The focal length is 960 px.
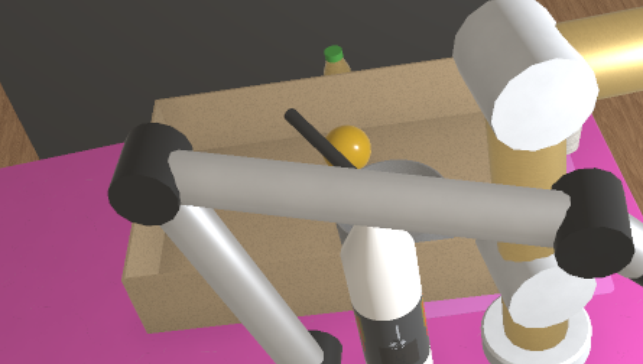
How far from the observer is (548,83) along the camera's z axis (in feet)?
2.97

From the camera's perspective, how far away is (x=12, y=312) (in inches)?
58.19

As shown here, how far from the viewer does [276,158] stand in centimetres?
163.0

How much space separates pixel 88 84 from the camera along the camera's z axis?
199.9 centimetres

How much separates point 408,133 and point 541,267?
569 mm

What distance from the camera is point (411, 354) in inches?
47.13

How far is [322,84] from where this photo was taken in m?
1.58

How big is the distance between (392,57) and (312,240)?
26.93 inches

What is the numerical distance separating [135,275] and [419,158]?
501mm

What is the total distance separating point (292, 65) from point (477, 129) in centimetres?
55.7

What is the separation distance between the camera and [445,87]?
5.215 ft

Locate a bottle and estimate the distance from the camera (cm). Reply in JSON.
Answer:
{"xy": [387, 306], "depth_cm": 112.6}

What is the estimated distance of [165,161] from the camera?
86.7cm

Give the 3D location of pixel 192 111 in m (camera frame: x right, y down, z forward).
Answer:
(-0.216, -0.117, 1.623)

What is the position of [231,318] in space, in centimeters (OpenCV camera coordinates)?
(-12.9, 19.7, 137.5)
